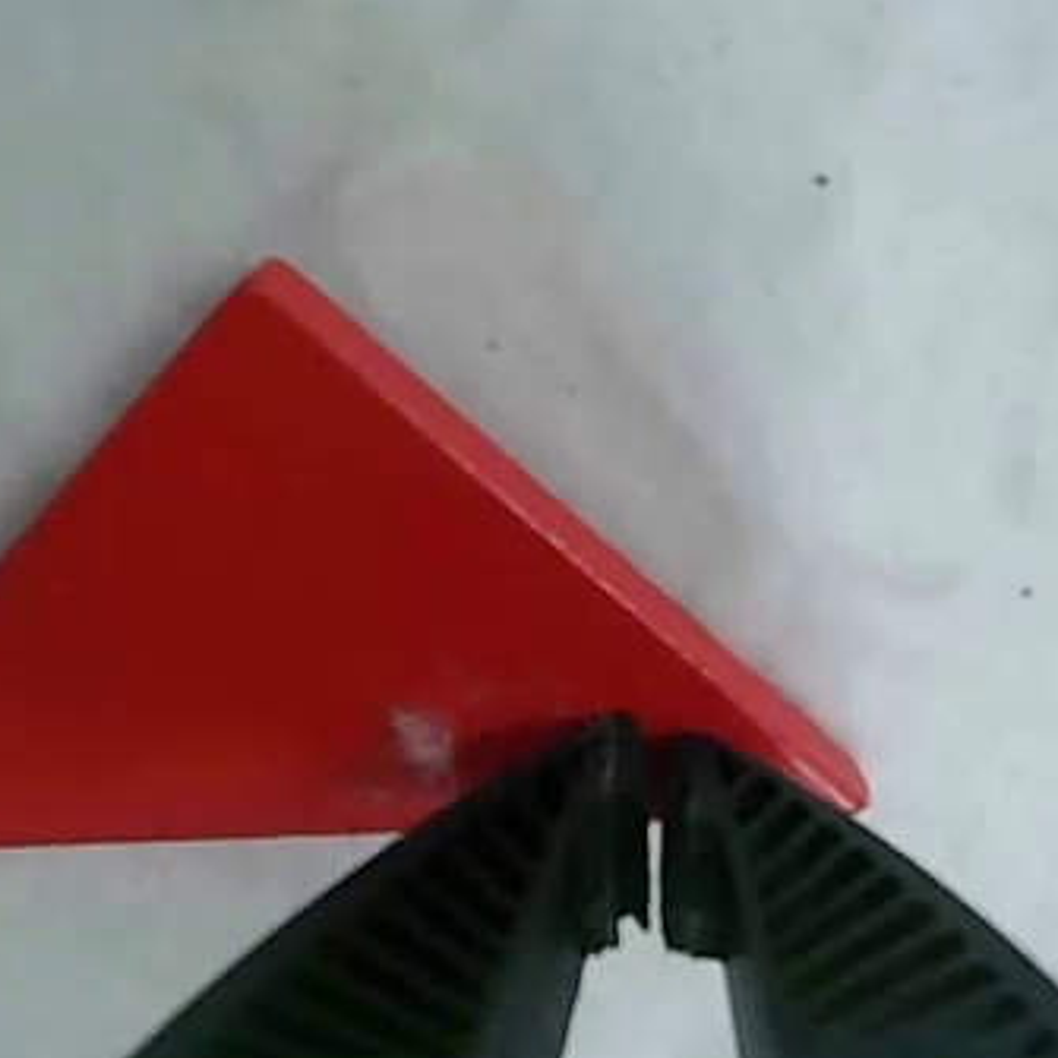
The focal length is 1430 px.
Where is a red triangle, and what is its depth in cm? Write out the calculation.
Position in the image: (270, 611)
Edges: (292, 268), (316, 836)
Apparent size = √((316 - 292)² + (836 - 268)²) = 569 px
Real size ≈ 5.0 cm
Depth = focal length × real size / apparent size = 1430 × 5.0 / 569 = 12.6 cm
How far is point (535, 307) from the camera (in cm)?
11.9
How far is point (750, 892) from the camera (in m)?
0.103
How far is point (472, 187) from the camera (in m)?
0.116
